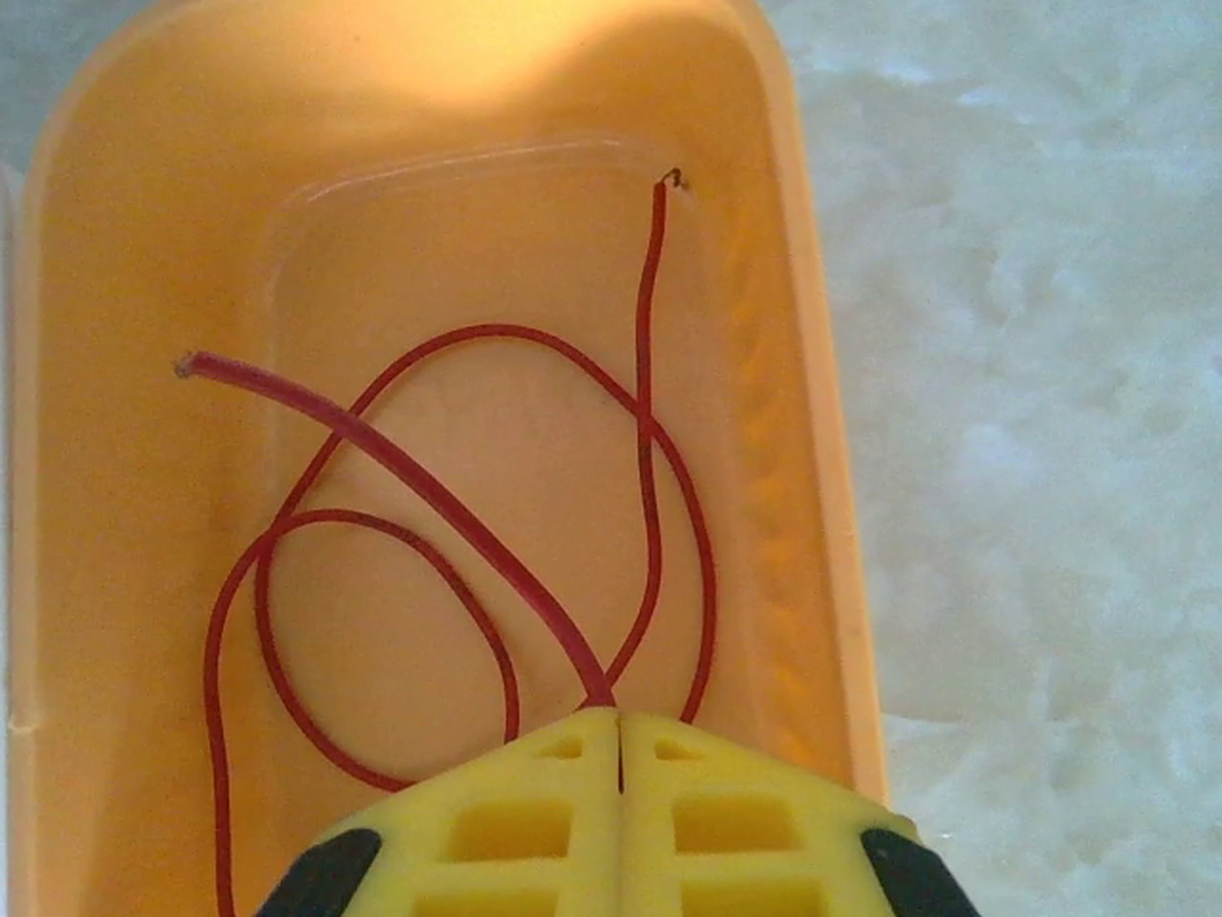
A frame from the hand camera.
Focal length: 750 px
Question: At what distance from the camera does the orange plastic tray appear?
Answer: 21.5 cm

